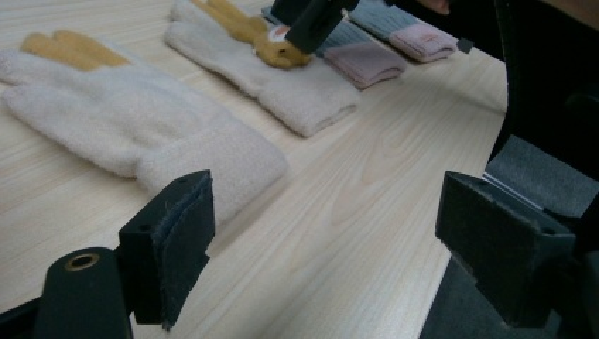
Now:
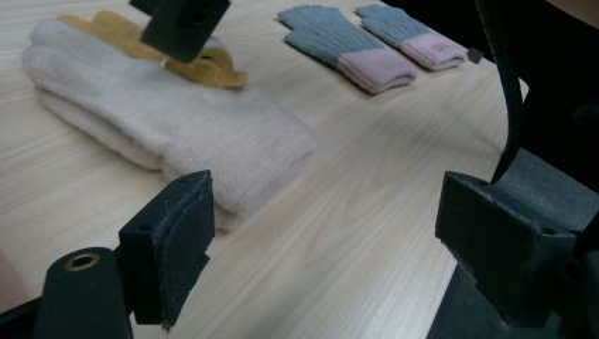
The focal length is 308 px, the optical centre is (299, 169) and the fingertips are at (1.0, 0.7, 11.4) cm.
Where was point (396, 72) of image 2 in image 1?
[384, 65]
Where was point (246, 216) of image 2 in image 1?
[228, 221]
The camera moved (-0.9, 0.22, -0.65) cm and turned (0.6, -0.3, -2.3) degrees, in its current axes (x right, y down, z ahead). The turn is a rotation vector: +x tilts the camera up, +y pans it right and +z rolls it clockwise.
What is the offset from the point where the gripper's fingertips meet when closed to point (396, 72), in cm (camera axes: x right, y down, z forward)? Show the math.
Match in image 1: (384, 65)
Lens distortion: small
With the camera's turn undone = (384, 65) rotated by (-0.6, 0.3, 2.3) degrees = (389, 72)
Shift in x = 389 - 396 = -7 px, too small to triangulate
Depth by eye ≈ 29.1 cm
Right of the camera = (x - centre x) * depth / focal length = (396 - 299) * 29.1 / 308 = 9.2 cm
Down from the camera = (y - centre y) * depth / focal length = (72 - 169) * 29.1 / 308 = -9.2 cm
From the fingertips = (right, down, depth) - fingertips = (9.2, -9.2, 29.1) - (1.0, 0.7, 11.4) = (8.2, -9.9, 17.7) cm
Between the fingers? no
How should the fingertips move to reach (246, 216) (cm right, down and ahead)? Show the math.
Match in image 1: (228, 221)
Lens distortion: small
With the camera's turn undone = (228, 221) rotated by (-0.6, 0.3, 2.3) degrees = (227, 221)
Shift in x = 227 - 246 = -19 px
Pixels from centre = 227 - 299 = -72 px
Depth = (focal length * move right - pixels from centre * move ahead) / shift = (308 * (-0.9) - (-72) * (-0.65)) / (-19) = (-277.2 - 46.8) / (-19) = -324 / (-19) = 17.1 cm
Right of the camera = (x - centre x) * depth / focal length = (246 - 299) * 17.1 / 308 = -2.9 cm
Down from the camera = (y - centre y) * depth / focal length = (216 - 169) * 17.1 / 308 = 2.6 cm
From the fingertips = (right, down, depth) - fingertips = (-2.9, 2.6, 17.1) - (1.0, 0.7, 11.4) = (-3.9, 1.9, 5.7) cm
Between the fingers? no
